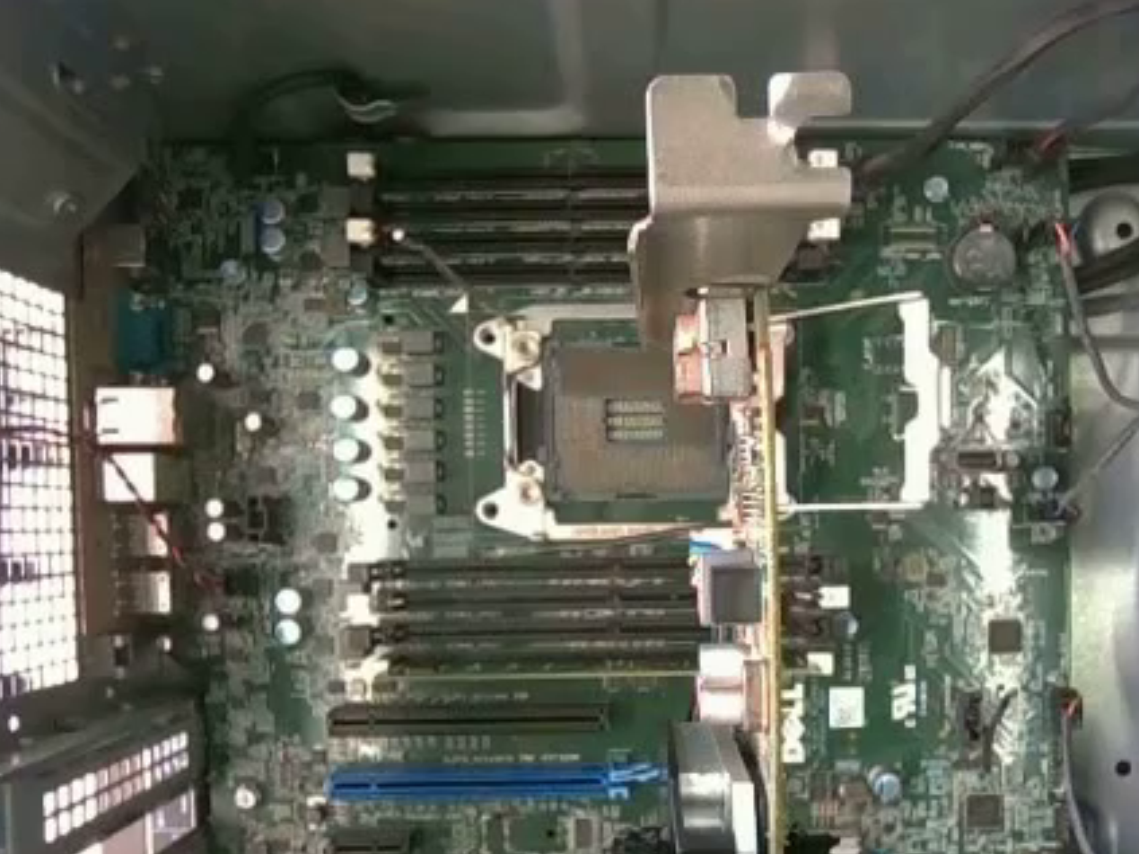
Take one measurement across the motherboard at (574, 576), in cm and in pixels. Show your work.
Real size ~ 30.1 cm
Edge pixels: (122, 588), (1064, 565)
Size in the image = sqrt((1064 - 122)**2 + (588 - 565)**2) = 942 px
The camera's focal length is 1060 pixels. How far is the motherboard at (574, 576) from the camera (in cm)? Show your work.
Depth = focal length * real size / size in the image = 1060 * 30.1 / 942 = 33.9 cm
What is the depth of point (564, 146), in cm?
33.9
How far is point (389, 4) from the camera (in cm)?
25.6
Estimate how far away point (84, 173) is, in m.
0.27
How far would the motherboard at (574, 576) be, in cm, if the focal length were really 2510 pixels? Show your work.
Depth = focal length * real size / size in the image = 2510 * 30.1 / 942 = 80.2 cm
